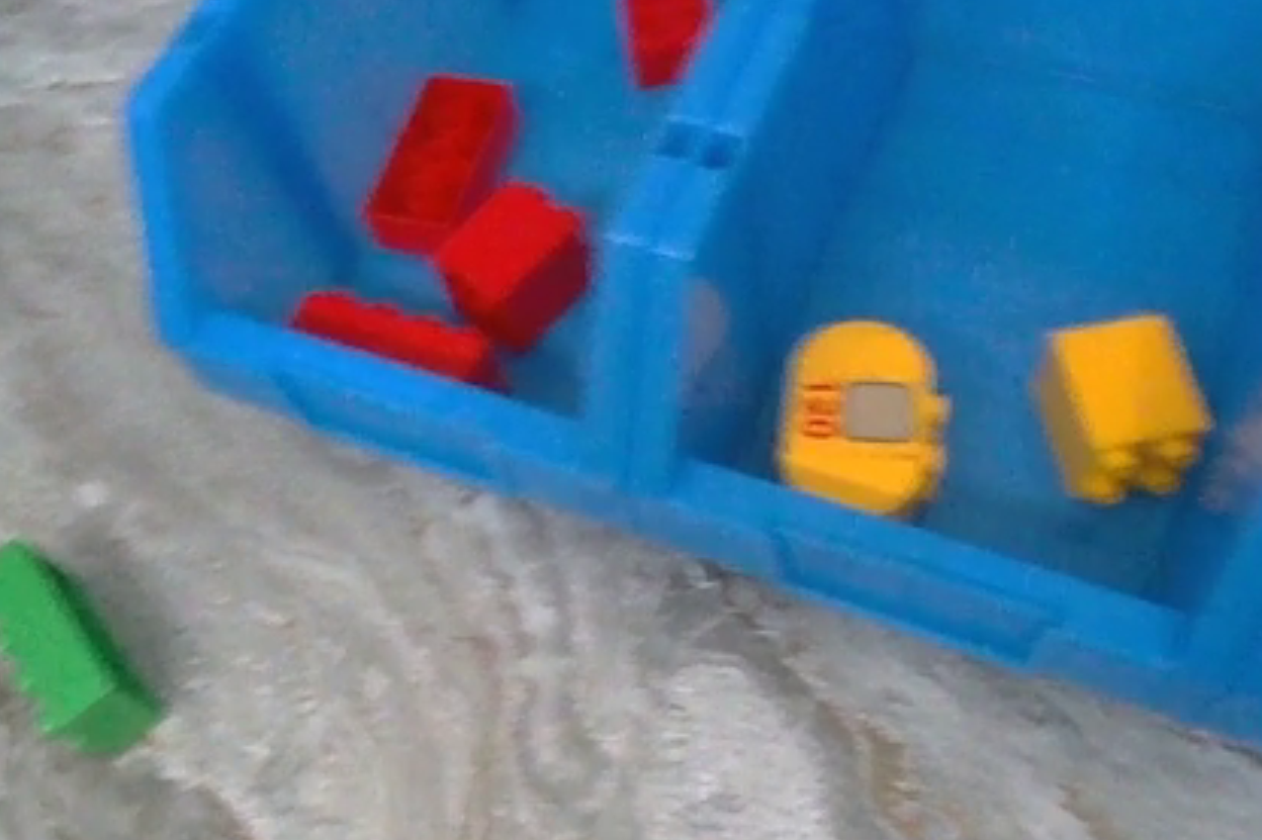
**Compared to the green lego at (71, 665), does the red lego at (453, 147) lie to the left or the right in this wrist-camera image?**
right

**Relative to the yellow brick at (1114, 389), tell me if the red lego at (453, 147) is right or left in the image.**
left

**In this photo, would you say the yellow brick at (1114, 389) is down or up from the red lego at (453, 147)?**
down

